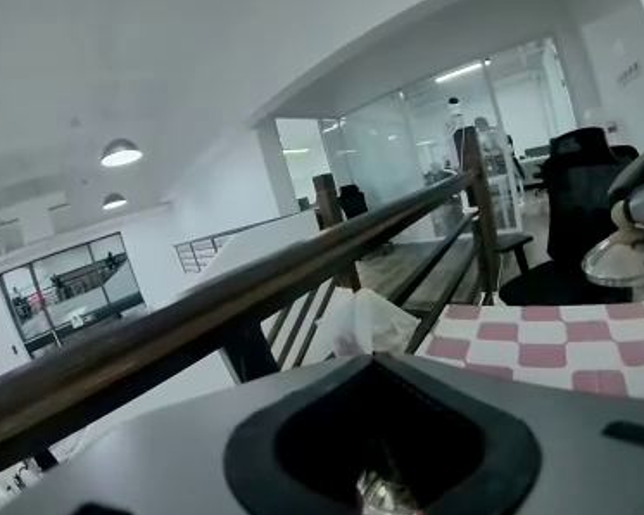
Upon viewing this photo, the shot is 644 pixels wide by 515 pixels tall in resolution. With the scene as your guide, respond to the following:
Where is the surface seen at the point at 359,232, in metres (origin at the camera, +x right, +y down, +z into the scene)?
(0.075, -0.049, 0.514)

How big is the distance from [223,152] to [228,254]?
2434mm

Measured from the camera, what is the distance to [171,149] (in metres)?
4.25

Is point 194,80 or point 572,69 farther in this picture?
point 194,80

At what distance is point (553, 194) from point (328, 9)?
205.7cm

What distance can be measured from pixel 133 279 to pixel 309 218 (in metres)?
5.62

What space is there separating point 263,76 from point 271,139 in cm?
97.9

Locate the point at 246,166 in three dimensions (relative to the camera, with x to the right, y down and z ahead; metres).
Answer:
(-1.054, -1.204, 3.378)

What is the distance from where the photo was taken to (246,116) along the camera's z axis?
2656 mm

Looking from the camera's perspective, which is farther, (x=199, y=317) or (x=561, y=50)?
(x=561, y=50)

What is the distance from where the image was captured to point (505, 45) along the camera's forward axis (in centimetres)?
183.4

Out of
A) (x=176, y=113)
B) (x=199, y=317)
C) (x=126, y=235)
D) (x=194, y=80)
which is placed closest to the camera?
(x=199, y=317)

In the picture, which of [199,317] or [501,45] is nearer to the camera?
[199,317]

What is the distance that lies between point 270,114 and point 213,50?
3.455ft

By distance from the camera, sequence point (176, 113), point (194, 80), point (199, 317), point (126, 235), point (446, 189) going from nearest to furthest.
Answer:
point (199, 317) < point (446, 189) < point (194, 80) < point (176, 113) < point (126, 235)

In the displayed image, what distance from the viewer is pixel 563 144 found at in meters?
0.85

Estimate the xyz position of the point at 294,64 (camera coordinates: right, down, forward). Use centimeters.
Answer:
(-29.7, -168.6, 194.9)

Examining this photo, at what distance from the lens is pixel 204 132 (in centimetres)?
336.9

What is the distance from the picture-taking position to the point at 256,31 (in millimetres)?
1974

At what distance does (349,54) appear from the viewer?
5.652 feet

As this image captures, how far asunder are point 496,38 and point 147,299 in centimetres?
797.4

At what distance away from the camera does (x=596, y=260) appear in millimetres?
145

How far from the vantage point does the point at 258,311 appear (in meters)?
0.36
